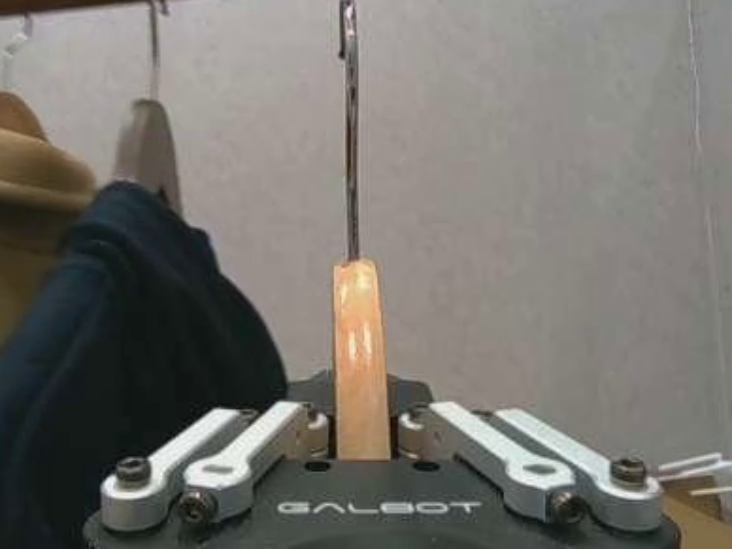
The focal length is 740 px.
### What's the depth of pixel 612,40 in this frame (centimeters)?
180.6 cm.

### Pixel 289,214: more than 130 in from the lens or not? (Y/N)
N.

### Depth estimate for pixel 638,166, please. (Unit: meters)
1.770 m.

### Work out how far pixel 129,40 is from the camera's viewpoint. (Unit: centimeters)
171.3 cm.

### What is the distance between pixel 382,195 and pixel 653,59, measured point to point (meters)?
0.707 m.

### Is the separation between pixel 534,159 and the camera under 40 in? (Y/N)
N.

